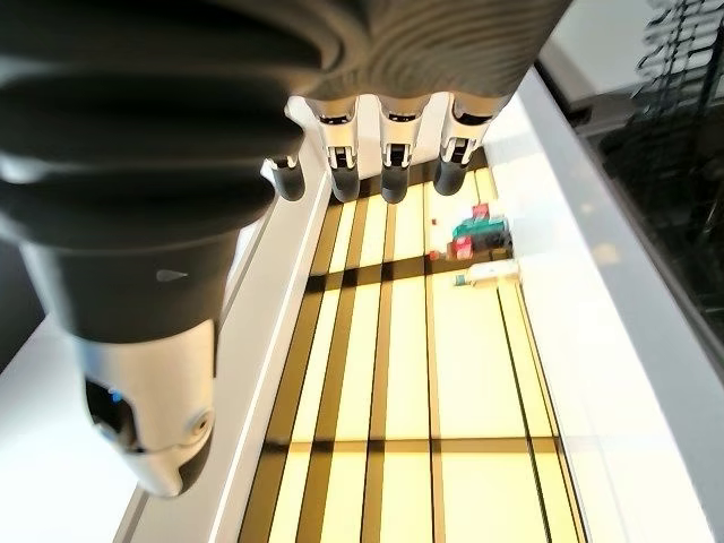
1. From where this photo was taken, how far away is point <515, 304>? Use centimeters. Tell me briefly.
The distance from the camera to point <515, 304> is 91.9 cm.
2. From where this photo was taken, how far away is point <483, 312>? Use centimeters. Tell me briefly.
The distance from the camera to point <483, 312> is 94.6 cm.
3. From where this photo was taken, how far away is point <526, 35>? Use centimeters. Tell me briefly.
The distance from the camera to point <526, 35> is 9.1 cm.
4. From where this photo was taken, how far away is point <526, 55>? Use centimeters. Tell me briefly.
The distance from the camera to point <526, 55> is 9.5 cm.
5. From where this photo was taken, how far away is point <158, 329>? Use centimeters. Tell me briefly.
The distance from the camera to point <158, 329> is 8.1 cm.
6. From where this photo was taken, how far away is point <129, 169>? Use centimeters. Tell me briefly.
The distance from the camera to point <129, 169> is 6.0 cm.
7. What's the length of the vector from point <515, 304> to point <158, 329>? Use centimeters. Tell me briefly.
In the real scene, point <515, 304> and point <158, 329> are separated by 96.6 cm, point to point.
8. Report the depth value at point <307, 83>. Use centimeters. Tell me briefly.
From the lens, point <307, 83> is about 7.0 cm away.
